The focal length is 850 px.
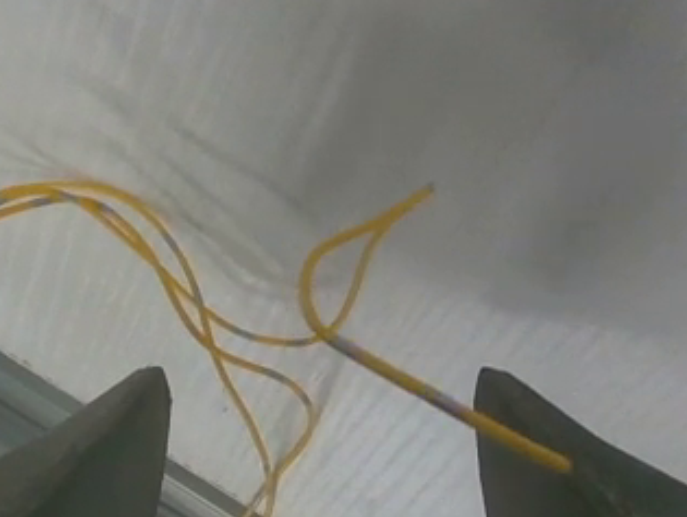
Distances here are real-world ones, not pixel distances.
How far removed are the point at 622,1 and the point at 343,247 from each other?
2.79 inches

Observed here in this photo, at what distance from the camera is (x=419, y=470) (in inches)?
7.84

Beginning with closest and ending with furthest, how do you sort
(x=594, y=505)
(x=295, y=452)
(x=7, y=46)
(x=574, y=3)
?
1. (x=594, y=505)
2. (x=574, y=3)
3. (x=7, y=46)
4. (x=295, y=452)

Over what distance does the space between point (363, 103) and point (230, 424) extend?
0.087 m

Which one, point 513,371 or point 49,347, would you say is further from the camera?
point 49,347

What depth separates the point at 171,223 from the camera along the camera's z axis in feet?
0.610

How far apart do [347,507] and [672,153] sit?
11.3cm

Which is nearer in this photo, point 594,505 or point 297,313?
point 594,505

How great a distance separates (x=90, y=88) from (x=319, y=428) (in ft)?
0.304

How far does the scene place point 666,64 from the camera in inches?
5.94

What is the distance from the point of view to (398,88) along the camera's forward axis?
16.3cm

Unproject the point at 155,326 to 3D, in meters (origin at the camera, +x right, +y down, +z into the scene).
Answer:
(-0.044, 0.016, 0.199)

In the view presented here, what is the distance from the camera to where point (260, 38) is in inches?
6.47

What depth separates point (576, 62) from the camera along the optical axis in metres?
0.154

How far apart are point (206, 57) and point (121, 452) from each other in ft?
0.281

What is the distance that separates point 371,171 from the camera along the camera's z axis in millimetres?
171

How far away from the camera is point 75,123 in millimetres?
181

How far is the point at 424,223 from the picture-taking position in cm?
17.3

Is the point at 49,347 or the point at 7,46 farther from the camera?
the point at 49,347

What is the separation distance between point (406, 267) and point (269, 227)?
30 mm

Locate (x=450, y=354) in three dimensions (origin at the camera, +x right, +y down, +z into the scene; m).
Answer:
(0.024, 0.021, 0.184)

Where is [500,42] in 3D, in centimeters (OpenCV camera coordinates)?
(2.9, -3.9, 15.5)

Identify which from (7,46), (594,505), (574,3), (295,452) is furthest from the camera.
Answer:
(295,452)
